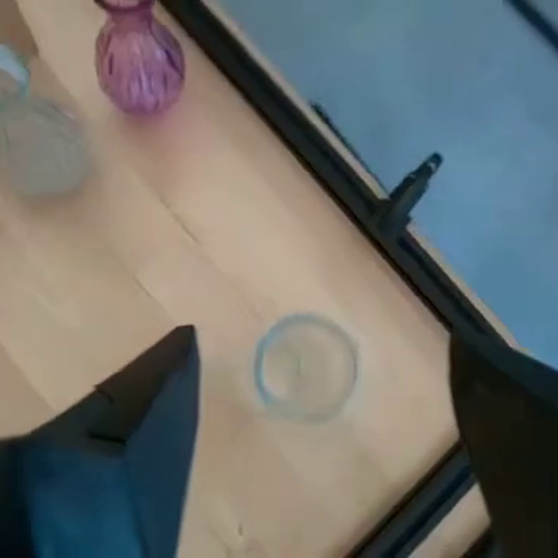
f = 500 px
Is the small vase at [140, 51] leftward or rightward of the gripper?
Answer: left
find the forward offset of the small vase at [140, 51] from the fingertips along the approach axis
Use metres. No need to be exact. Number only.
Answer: 0.24
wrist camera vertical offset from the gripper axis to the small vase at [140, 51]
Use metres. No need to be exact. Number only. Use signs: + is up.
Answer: 0.08
